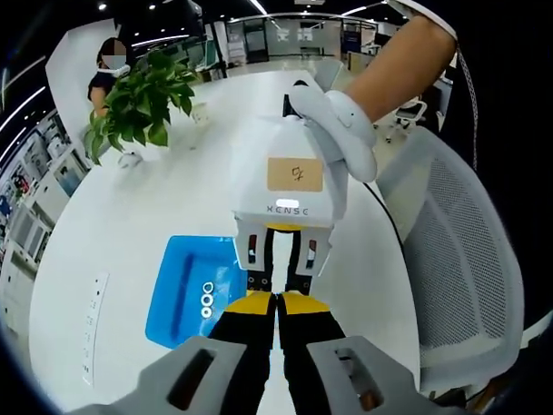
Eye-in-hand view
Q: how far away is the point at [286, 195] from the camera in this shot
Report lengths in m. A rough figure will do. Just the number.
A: 0.09
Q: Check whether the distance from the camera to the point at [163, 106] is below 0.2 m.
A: No
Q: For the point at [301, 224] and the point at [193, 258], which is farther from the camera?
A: point at [193, 258]
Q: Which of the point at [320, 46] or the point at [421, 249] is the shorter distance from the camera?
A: point at [421, 249]
